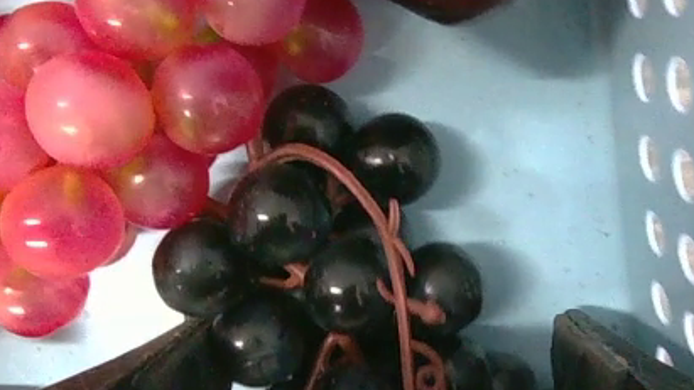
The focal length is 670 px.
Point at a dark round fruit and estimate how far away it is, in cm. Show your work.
Position in the image: (395, 161)
Endpoints: (364, 125), (427, 188)
Size in pixels = √((427 - 364)² + (188 - 125)²) = 89 px
True size ≈ 1.8 cm
Depth = focal length · true size / size in pixels = 670 · 1.8 / 89 = 13.6 cm
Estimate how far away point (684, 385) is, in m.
0.097
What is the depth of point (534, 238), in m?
0.150
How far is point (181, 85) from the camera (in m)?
0.102
